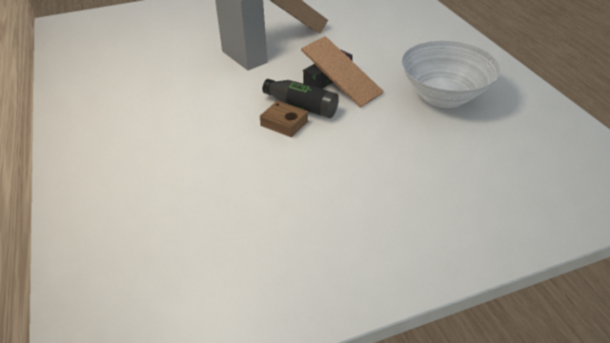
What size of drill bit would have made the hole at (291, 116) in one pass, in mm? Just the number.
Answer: 24
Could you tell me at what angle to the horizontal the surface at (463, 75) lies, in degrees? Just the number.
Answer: 51
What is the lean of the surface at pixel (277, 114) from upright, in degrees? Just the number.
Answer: 90
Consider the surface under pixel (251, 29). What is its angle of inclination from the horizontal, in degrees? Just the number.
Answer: 90
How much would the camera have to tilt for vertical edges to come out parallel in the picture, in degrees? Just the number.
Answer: 42
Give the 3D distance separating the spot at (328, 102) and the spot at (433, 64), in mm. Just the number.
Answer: 258
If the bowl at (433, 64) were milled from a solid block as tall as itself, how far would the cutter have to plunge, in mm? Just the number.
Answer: 62
